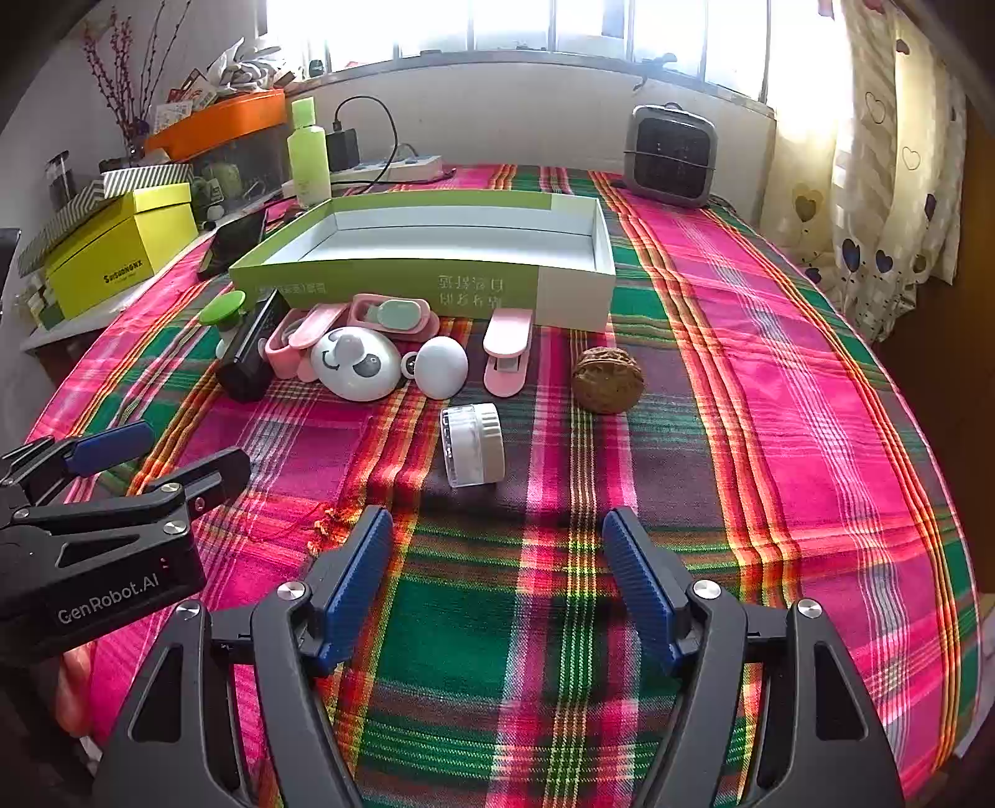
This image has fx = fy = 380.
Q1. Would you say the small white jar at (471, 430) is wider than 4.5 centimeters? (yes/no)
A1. no

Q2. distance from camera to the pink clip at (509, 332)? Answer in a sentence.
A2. From the lens, the pink clip at (509, 332) is about 16.0 centimeters away.

